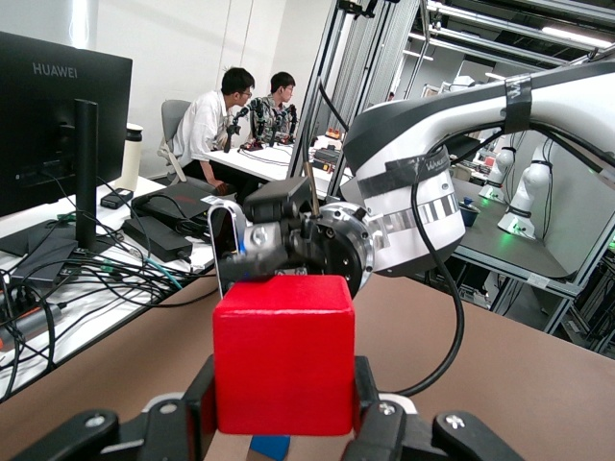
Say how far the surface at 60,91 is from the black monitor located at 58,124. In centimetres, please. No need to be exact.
About 7 cm.
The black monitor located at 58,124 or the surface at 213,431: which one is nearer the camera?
The surface at 213,431.
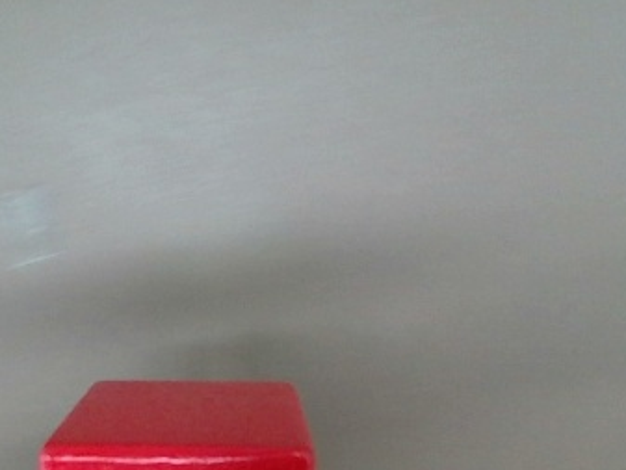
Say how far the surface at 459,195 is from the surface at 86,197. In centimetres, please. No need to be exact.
About 16 cm.
